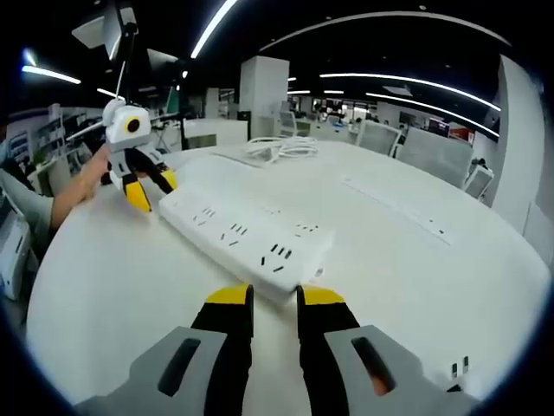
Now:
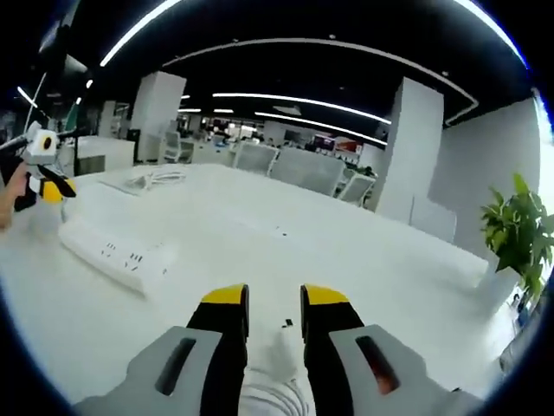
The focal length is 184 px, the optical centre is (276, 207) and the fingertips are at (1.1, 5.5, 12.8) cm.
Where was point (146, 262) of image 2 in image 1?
[297, 257]
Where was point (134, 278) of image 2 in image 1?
[278, 284]
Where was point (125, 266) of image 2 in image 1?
[262, 263]
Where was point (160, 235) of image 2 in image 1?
[303, 212]
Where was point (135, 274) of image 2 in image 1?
[279, 277]
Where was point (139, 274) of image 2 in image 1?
[286, 277]
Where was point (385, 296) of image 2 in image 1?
out of view
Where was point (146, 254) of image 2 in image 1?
[296, 243]
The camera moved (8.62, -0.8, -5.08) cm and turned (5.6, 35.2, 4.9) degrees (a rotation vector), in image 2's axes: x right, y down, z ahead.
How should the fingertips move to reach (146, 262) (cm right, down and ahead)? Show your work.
In image 1: (297, 257)
Lens distortion: too large to triangulate
Depth ≈ 16.1 cm
Right of the camera ≈ -14.5 cm
Down from the camera ≈ 6.1 cm
From the fingertips = (right, down, depth) - fingertips = (-14.5, 6.1, 16.1) - (1.1, 5.5, 12.8) = (-15.6, 0.6, 3.3) cm
Is that point where the fingertips would close? no
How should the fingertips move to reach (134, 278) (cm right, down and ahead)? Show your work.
In image 1: (278, 284)
Lens distortion: too large to triangulate
Depth ≈ 14.2 cm
Right of the camera ≈ -15.2 cm
Down from the camera ≈ 7.6 cm
From the fingertips = (right, down, depth) - fingertips = (-15.2, 7.6, 14.2) - (1.1, 5.5, 12.8) = (-16.3, 2.1, 1.4) cm
Is that point where the fingertips would close? no
